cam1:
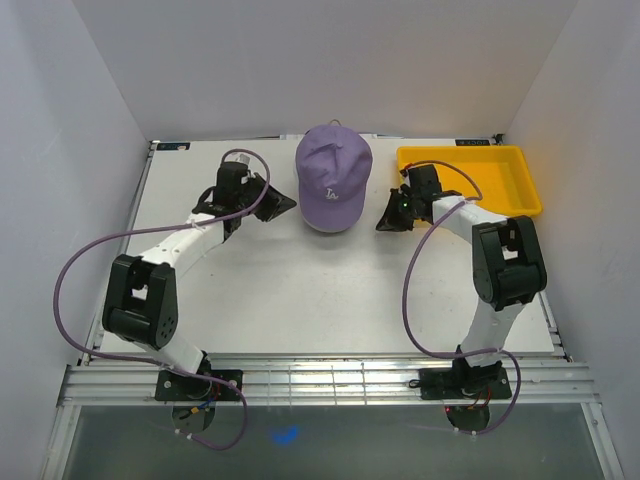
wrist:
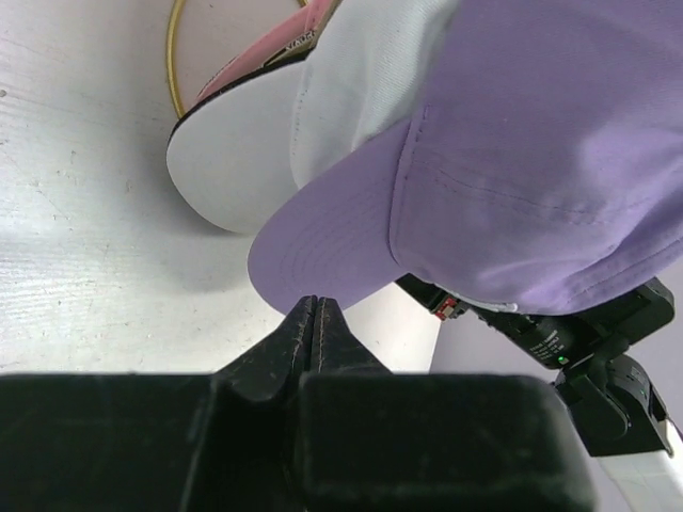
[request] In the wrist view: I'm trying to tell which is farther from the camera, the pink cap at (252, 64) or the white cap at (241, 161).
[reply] The more distant is the white cap.
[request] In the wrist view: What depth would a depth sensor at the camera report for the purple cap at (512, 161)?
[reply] Approximately 5.2 in.
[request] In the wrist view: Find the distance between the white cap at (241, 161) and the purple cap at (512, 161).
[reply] I get 5.1 in.
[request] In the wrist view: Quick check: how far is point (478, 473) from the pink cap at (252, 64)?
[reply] It comes to 7.4 in.
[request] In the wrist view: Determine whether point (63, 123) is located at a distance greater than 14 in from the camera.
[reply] No
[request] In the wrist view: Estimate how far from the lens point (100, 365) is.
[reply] 9.8 in or so.
